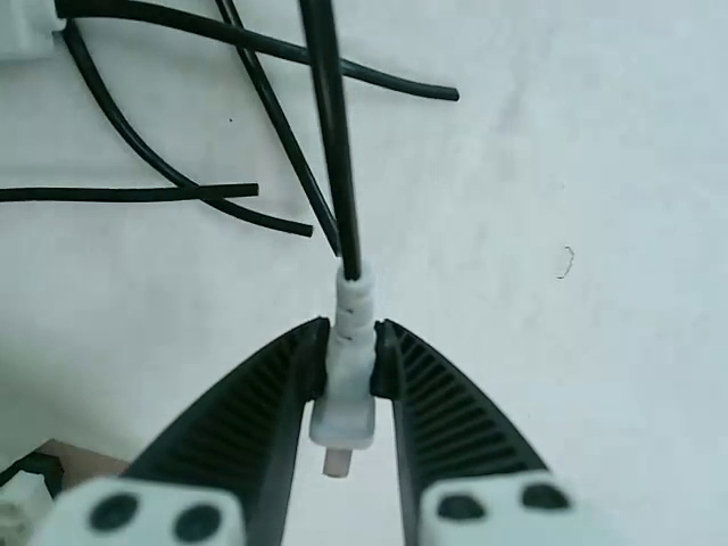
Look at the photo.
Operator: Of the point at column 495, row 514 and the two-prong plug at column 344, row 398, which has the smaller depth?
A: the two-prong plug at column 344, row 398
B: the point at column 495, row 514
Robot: B: the point at column 495, row 514
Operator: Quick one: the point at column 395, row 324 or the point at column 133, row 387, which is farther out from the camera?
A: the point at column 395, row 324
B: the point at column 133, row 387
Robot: B: the point at column 133, row 387
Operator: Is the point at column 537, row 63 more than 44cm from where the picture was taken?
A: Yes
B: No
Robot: B: No
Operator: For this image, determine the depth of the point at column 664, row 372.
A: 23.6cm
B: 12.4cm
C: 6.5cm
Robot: A: 23.6cm
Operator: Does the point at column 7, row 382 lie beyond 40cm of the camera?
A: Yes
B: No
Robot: B: No
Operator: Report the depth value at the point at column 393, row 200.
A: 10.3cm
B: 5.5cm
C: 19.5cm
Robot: C: 19.5cm
